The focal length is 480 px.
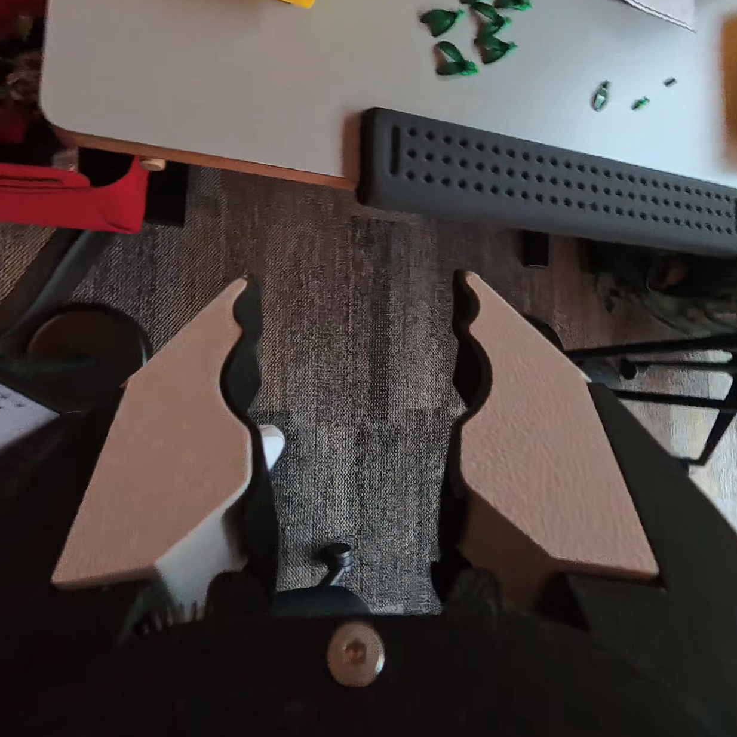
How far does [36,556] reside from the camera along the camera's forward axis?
0.07 meters

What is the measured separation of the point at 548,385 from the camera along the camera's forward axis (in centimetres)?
9.3

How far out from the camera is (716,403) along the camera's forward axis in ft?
3.86

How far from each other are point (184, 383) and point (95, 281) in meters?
1.10

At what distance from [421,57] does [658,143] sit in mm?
379

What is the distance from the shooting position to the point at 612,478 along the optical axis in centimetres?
7.6

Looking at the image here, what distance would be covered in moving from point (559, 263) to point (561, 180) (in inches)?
39.40

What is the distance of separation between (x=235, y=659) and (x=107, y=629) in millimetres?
17

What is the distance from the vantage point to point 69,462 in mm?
78

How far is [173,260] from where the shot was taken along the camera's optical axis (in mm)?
1078

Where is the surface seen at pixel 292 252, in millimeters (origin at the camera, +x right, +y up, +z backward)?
(-192, 299, -1179)

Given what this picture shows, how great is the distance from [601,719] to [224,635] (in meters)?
0.04

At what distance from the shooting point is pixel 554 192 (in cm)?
56.4

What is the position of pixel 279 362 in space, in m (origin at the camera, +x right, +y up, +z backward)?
(-0.219, 0.024, -1.180)

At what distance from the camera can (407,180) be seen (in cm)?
49.3

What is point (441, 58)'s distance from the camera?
524 mm

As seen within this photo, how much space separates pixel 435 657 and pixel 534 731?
0.01 m

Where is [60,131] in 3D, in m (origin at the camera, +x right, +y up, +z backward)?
(-0.271, 0.210, -0.399)
